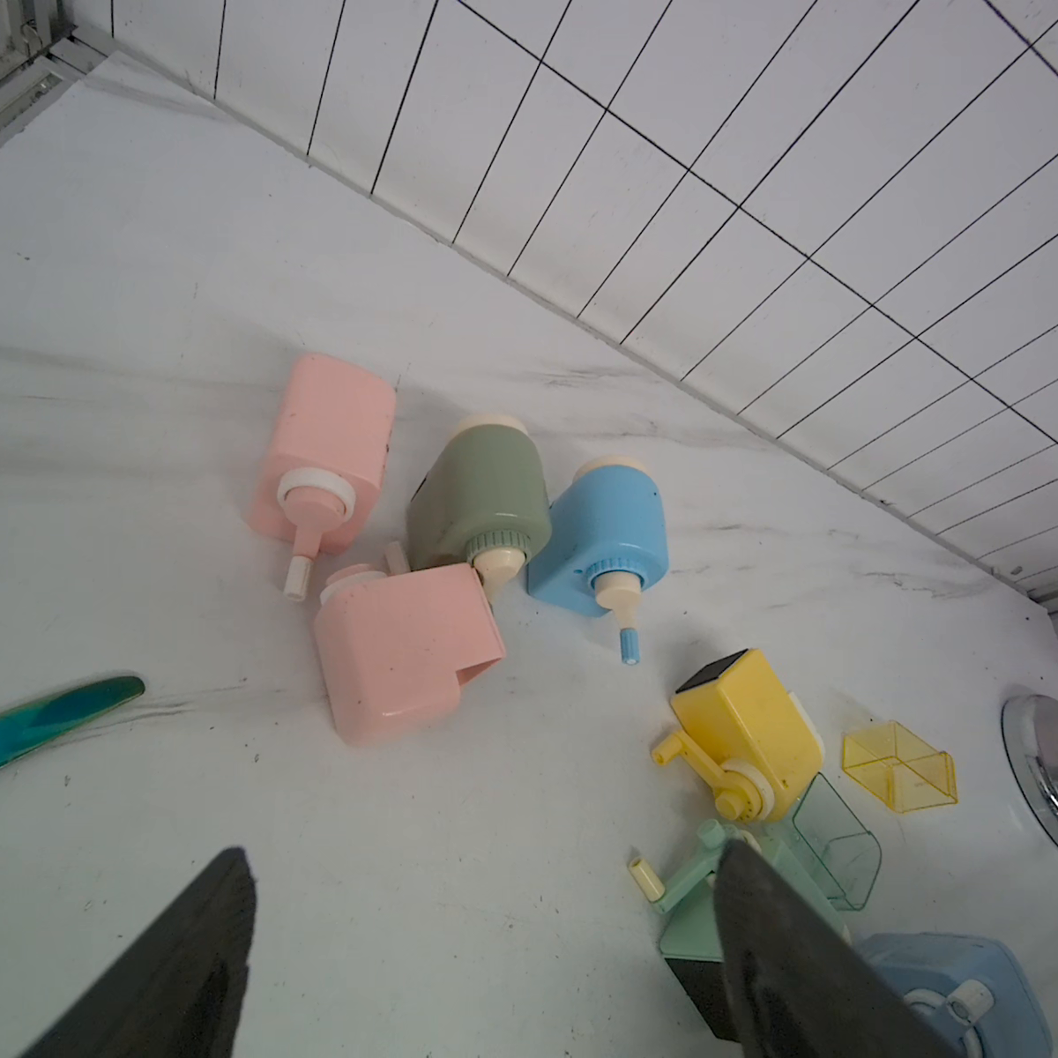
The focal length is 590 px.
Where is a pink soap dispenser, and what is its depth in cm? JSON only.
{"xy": [322, 468], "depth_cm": 26.2}
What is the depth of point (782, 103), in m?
0.411
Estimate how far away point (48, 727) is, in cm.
23.4
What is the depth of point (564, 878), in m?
0.311
